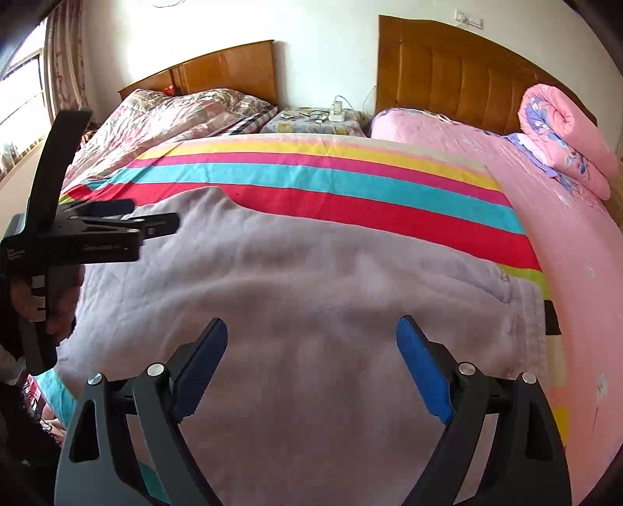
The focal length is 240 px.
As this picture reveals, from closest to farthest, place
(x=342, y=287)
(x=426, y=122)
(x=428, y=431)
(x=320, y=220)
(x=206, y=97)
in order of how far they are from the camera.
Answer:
1. (x=428, y=431)
2. (x=342, y=287)
3. (x=320, y=220)
4. (x=426, y=122)
5. (x=206, y=97)

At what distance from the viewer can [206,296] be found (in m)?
0.187

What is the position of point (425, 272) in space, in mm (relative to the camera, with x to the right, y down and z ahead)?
(97, 13, 192)

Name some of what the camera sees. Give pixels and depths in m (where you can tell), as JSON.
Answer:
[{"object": "floral cover", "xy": [164, 117], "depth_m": 1.087}, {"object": "pink bedspread", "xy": [565, 241]}, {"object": "rolled pink quilt", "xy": [565, 136]}, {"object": "nightstand", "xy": [312, 121], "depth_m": 1.106}]

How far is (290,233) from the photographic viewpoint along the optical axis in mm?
230

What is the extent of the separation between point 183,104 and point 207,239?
1.454m

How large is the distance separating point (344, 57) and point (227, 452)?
162.2cm

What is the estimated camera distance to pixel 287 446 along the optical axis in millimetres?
114

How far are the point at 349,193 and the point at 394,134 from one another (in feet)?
2.131

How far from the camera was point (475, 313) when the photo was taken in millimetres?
161

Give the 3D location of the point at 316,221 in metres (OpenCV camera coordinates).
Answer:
(0.003, -0.036, 0.237)

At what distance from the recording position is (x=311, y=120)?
111.5 centimetres

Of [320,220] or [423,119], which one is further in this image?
[423,119]

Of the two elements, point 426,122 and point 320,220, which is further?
point 426,122

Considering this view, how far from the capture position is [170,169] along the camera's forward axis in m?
0.378

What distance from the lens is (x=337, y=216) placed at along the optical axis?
264mm

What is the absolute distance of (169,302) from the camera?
184 millimetres

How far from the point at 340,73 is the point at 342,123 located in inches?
16.82
